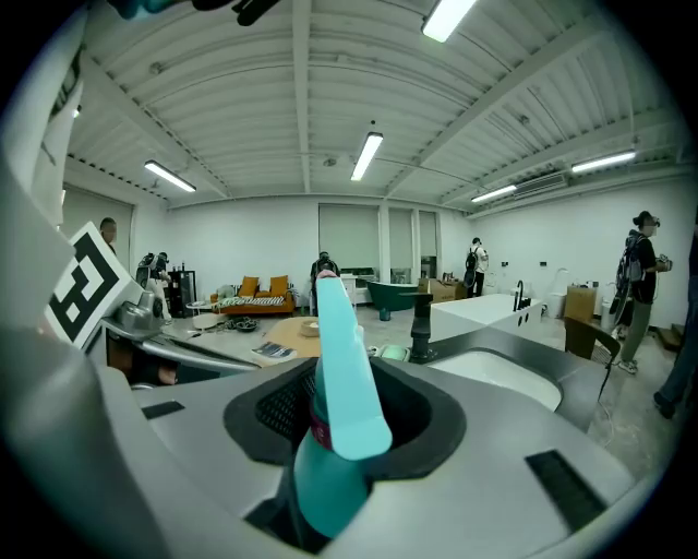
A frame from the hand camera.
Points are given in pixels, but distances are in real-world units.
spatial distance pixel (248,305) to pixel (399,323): 2.77 m.
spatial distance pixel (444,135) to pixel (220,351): 4.10 m.
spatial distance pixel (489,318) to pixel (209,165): 4.33 m.
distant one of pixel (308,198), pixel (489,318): Pixel (308,198).
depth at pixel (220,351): 1.65 m.
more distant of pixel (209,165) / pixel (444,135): Pixel (209,165).
